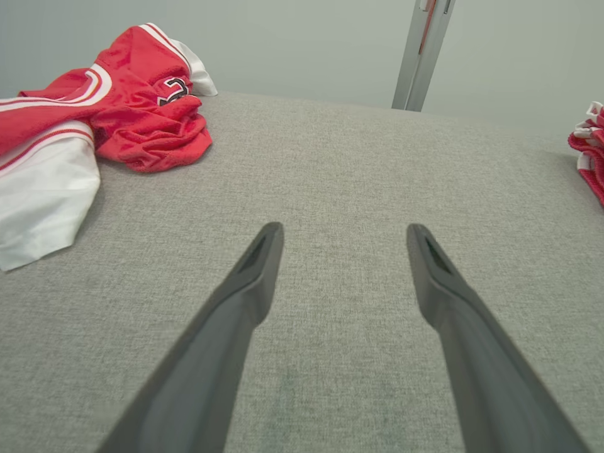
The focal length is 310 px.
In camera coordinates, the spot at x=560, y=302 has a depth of eighteen centimetres.
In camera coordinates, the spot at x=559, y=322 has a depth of eighteen centimetres.
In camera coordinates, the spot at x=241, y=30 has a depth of sixty-four centimetres.
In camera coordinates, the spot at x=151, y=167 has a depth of twenty-six centimetres.
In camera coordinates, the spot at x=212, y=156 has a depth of twenty-eight centimetres.
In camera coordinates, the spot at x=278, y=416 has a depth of fifteen centimetres.
